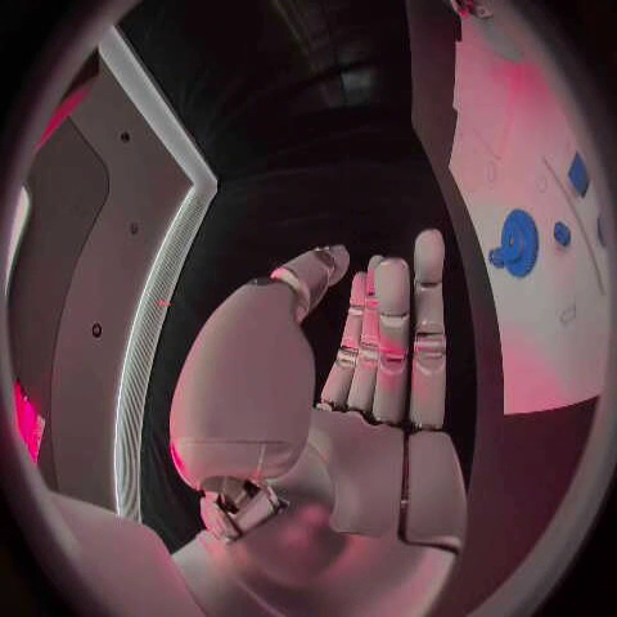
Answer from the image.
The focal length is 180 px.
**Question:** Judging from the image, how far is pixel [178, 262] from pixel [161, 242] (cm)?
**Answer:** 21.1

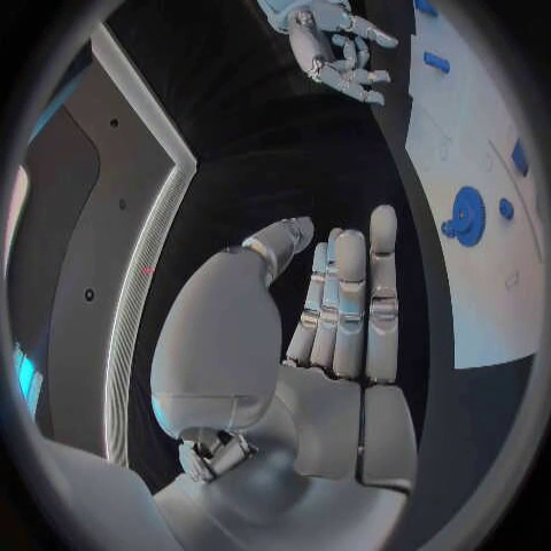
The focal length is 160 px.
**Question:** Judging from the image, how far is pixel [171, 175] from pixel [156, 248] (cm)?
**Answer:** 69.0

